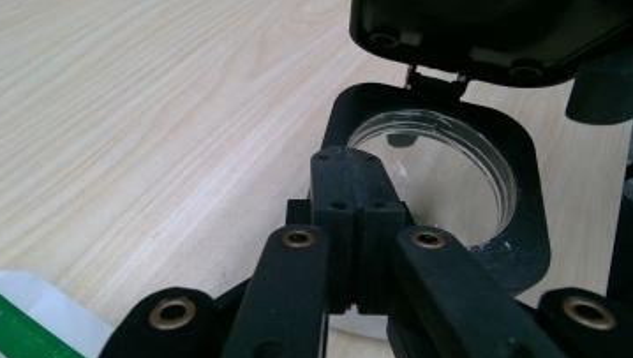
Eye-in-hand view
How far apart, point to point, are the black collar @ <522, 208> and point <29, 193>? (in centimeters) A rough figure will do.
23 centimeters
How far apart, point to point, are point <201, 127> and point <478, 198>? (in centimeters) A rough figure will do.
17 centimeters
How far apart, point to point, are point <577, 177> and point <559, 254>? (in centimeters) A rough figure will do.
6 centimeters
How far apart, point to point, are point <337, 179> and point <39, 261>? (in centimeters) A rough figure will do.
16 centimeters
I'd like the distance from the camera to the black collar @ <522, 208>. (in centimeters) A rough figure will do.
10 centimeters
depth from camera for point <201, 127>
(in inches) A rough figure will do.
9 inches
